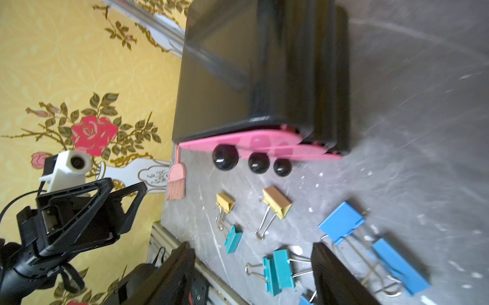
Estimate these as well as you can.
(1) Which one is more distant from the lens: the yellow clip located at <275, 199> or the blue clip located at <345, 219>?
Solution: The yellow clip, I'd say.
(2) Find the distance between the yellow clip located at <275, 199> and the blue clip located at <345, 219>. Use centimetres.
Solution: roughly 10.8 centimetres
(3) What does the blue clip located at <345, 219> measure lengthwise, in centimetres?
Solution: close to 4.8 centimetres
